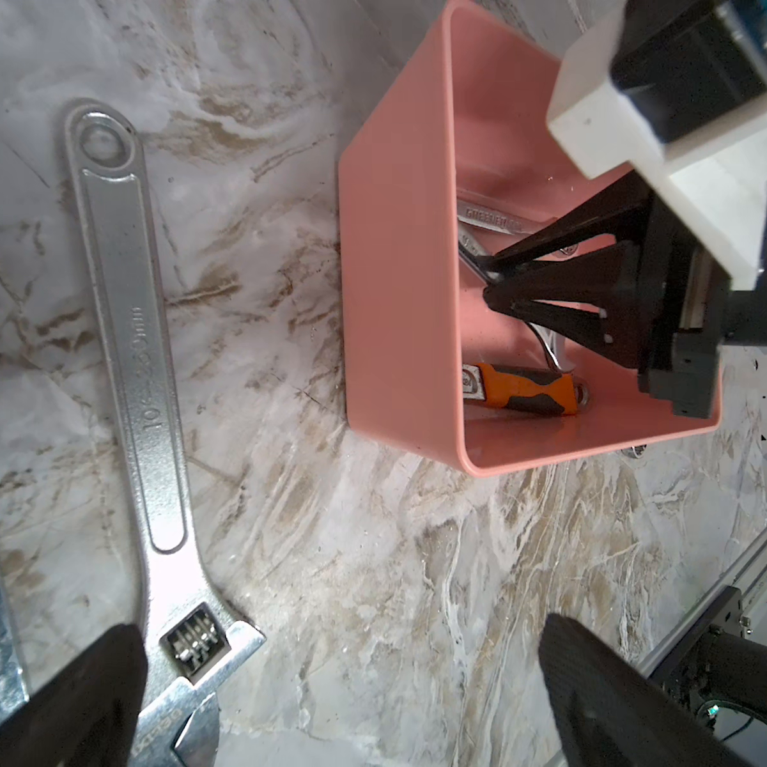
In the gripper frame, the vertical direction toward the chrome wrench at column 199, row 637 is down.
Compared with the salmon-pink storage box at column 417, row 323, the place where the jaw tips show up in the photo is lower.
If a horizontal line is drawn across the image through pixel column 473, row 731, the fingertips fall above it.
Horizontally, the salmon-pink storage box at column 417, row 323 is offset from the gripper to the right.
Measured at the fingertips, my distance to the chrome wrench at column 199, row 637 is 3.9 inches.
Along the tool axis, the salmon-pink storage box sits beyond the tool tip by 3.6 inches.
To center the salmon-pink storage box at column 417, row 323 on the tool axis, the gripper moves 1.0 inches right and 1.5 inches up.
